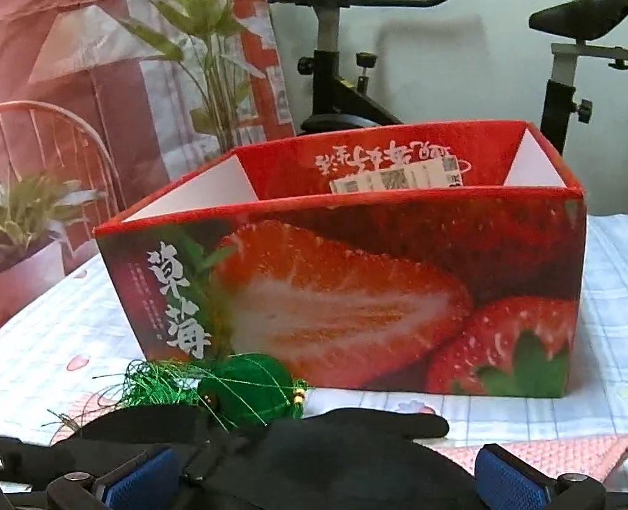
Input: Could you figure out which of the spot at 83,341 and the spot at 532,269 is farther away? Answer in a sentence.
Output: In this photo, of the spot at 83,341 and the spot at 532,269, the more distant one is the spot at 83,341.
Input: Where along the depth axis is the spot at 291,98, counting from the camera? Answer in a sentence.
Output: Seen from the camera, the spot at 291,98 lies at a depth of 125.2 centimetres.
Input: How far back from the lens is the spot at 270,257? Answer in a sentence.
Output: In this image, the depth of the spot at 270,257 is roughly 25.8 centimetres.
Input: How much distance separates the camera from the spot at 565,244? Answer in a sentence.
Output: The picture puts the spot at 565,244 at a depth of 20.0 centimetres.
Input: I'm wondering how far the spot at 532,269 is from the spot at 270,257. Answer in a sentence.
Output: Between the spot at 270,257 and the spot at 532,269, the distance is 14.1 centimetres.
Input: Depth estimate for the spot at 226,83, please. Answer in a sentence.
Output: Seen from the camera, the spot at 226,83 lies at a depth of 94.9 centimetres.
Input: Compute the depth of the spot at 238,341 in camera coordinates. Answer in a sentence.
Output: The camera is separated from the spot at 238,341 by 29.6 centimetres.
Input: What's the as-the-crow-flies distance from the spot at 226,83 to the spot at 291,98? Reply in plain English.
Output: Straight-line distance, the spot at 226,83 to the spot at 291,98: 33.5 centimetres.
